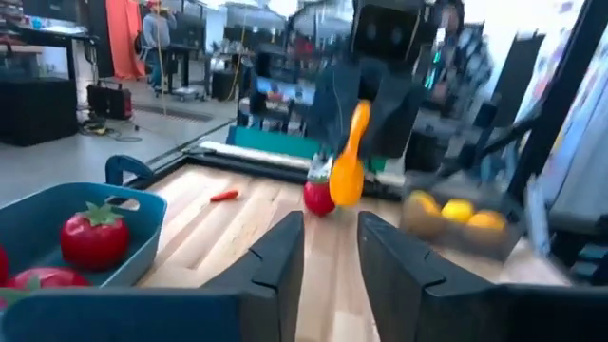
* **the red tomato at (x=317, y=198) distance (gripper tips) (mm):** 438
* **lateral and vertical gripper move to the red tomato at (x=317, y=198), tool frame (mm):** 9 to the right / 172 down
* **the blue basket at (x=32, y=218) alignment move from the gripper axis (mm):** 321 to the left / 110 down
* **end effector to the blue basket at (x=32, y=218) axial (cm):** 21.0
